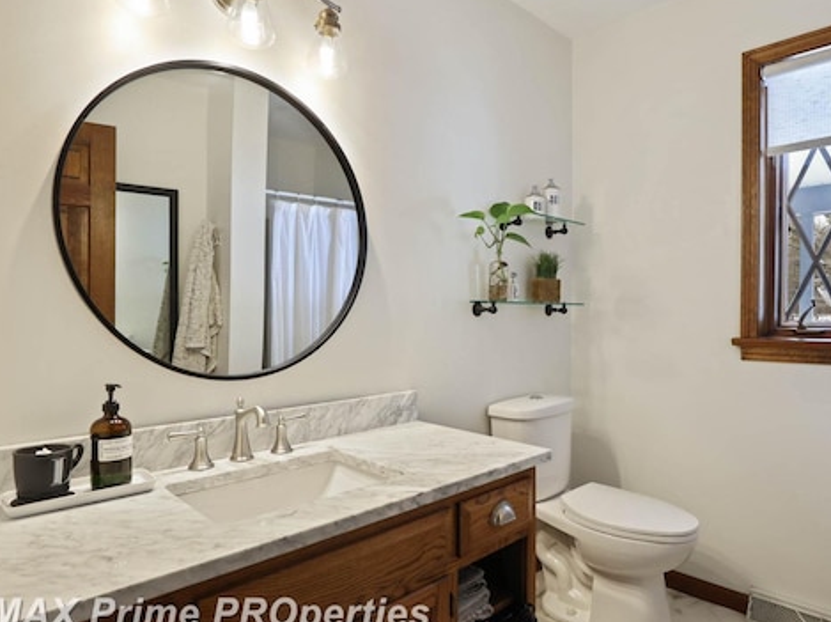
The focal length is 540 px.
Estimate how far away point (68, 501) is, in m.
1.077
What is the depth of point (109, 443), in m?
1.130
